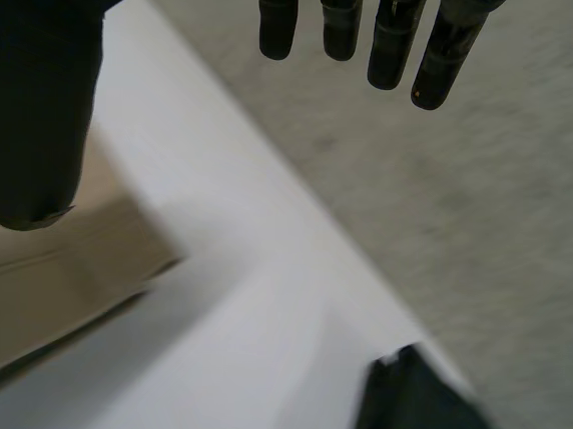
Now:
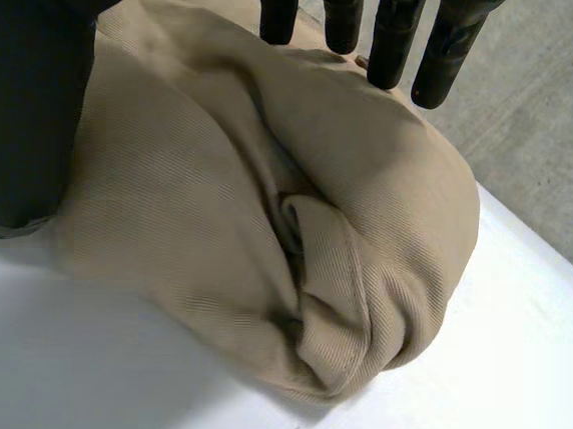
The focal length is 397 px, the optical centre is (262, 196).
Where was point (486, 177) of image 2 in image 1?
[237, 92]
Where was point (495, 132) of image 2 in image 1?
[246, 48]
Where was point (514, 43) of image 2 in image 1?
out of view
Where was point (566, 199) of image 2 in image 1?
[296, 117]
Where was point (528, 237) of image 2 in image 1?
[250, 151]
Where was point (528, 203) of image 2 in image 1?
[268, 119]
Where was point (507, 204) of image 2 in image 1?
[253, 120]
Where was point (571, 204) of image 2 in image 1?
[299, 122]
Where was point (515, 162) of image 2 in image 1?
[260, 79]
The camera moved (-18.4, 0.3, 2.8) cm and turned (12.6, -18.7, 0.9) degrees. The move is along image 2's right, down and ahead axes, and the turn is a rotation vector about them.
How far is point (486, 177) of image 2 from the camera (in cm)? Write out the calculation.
In image 1: (237, 92)
Lens distortion: small
Corrected for the turn = (237, 92) rotated by (-12.6, 18.7, -0.9) degrees = (367, 180)
Shift in x = 367 - 486 = -119 px
Pixels from centre = 367 - 262 = 105 px
Depth = (focal length * move right - pixels from centre * move ahead) / shift = (397 * (-18.4) - 105 * 2.8) / (-119) = (-7304.8 - 294) / (-119) = -7598.8 / (-119) = 63.9 cm
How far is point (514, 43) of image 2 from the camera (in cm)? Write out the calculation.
In image 1: out of view, so can't triangulate
Estimated depth ≈ 59.8 cm
